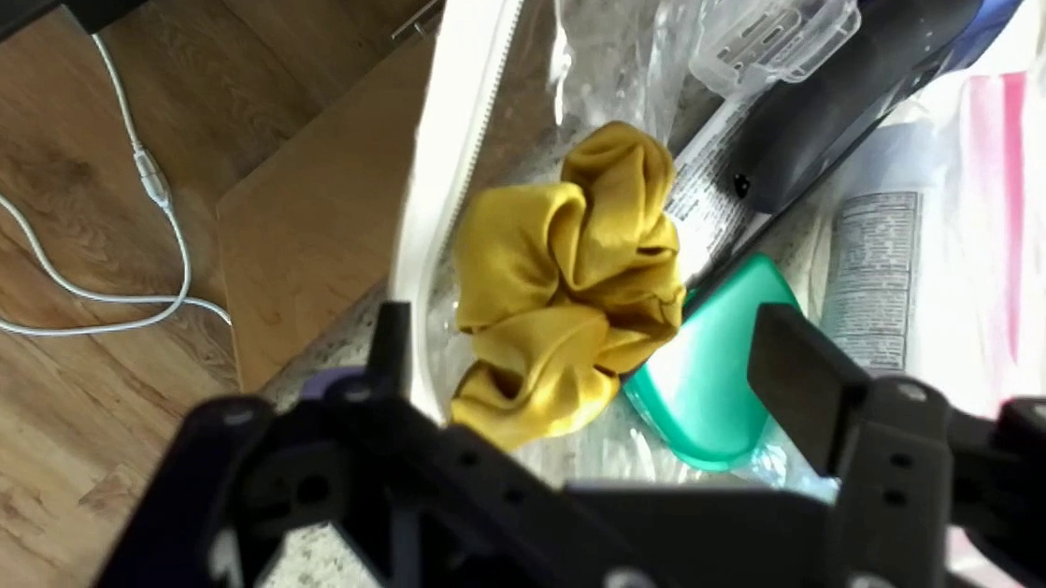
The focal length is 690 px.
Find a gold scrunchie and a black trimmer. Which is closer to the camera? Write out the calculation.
Gold scrunchie: at (569, 279), depth ≈ 17.8 cm
Black trimmer: at (860, 83), depth ≈ 25.2 cm
Compare the depths: 17.8 < 25.2
Closer to the camera: gold scrunchie
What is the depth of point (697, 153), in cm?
26.9
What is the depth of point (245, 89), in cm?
101.4
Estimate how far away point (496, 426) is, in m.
0.180
